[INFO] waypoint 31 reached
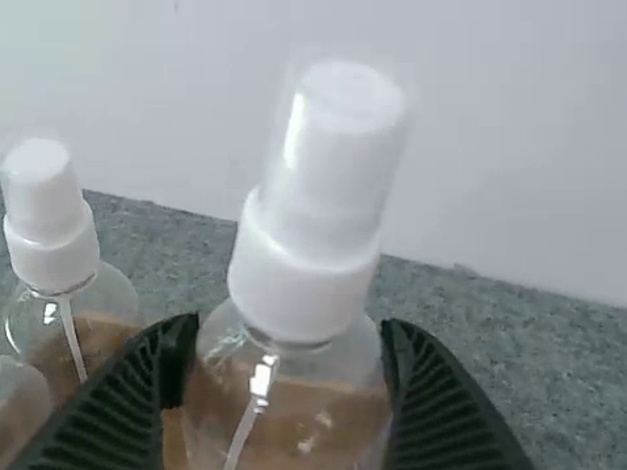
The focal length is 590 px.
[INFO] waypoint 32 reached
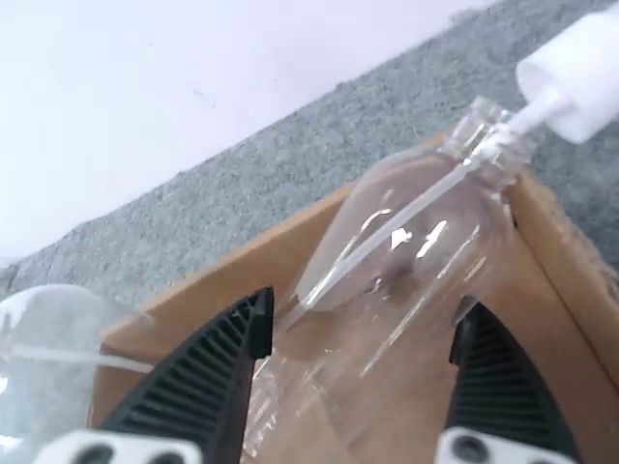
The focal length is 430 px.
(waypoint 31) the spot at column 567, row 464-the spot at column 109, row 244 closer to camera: the spot at column 567, row 464
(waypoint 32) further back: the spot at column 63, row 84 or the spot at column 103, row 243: the spot at column 103, row 243
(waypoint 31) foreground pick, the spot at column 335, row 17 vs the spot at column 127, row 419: the spot at column 127, row 419
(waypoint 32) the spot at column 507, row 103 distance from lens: 8.1 inches
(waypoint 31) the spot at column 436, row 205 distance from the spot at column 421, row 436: 10.8 inches
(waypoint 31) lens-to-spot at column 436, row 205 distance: 14.1 inches
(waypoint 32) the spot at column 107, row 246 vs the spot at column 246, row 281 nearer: the spot at column 246, row 281
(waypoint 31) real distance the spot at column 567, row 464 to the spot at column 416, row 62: 8.1 inches
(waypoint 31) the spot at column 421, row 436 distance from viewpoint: 3.7 inches
